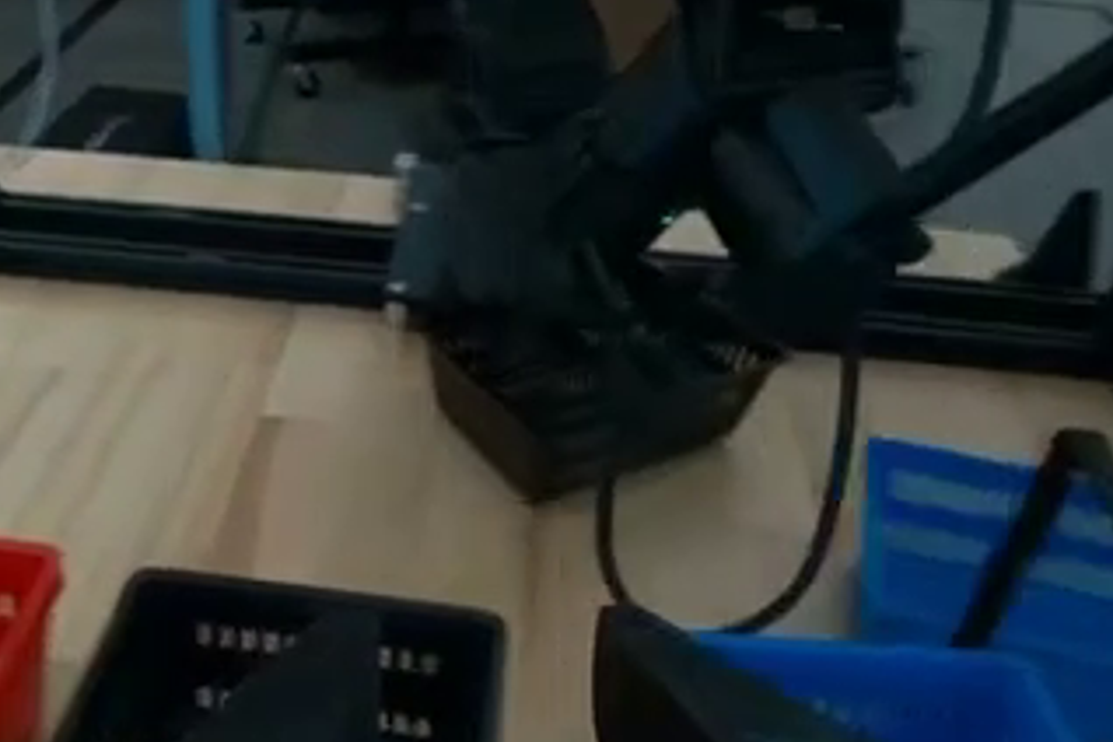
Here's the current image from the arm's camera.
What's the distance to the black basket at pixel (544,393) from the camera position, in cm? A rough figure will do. 51 cm
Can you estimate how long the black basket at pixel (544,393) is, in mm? 139 mm
